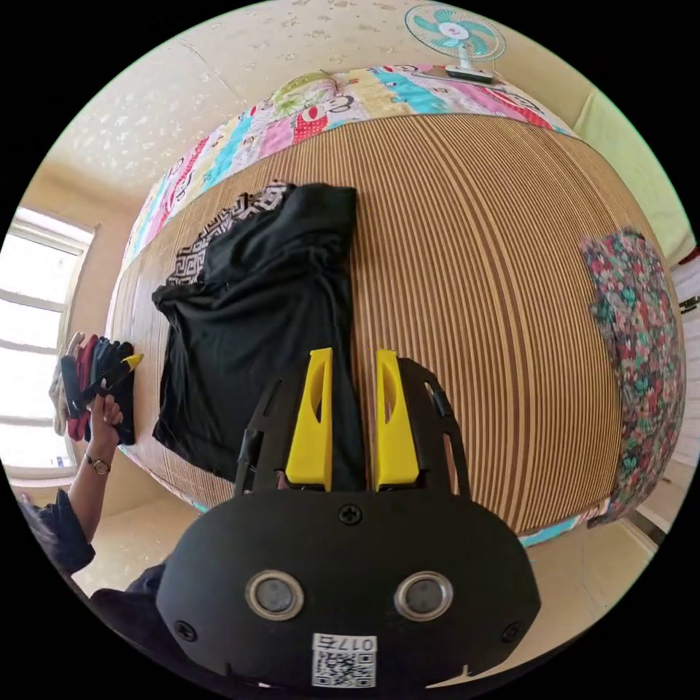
Does the point at <208, 271> lie farther from the camera than the point at <474, 481>? Write 1 for yes and 0 for no.
Answer:
1
Not the pixel distance, the real one: how far is the point at <208, 271> from the point at <325, 228>?
Answer:
10.1 inches
depth from camera for the point at <337, 232>
Answer:
10.2 inches
